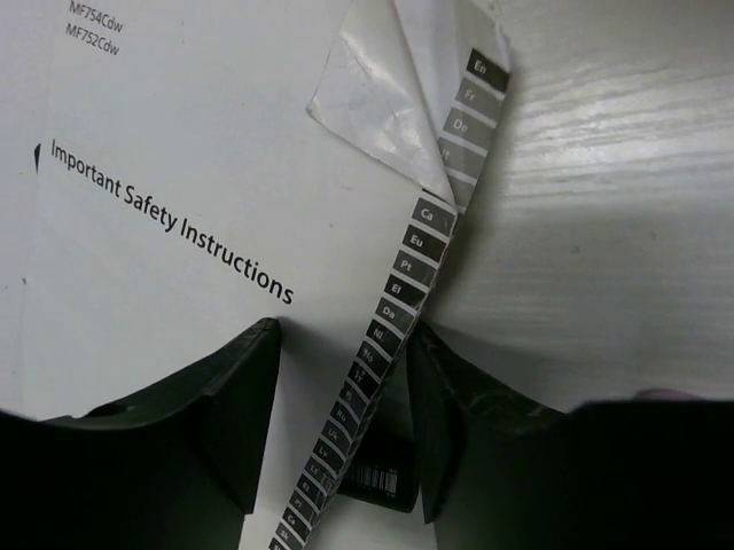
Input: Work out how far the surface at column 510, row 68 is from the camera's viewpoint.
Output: About 12.5 centimetres.
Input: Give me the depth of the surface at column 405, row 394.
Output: 15.5 centimetres from the camera.
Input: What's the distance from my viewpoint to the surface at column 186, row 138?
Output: It's roughly 17.1 centimetres from the lens.
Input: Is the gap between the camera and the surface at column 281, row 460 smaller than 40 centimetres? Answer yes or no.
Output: Yes
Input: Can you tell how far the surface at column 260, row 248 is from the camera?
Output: 16.1 centimetres or so.
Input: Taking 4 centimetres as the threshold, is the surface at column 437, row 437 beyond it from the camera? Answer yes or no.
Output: Yes
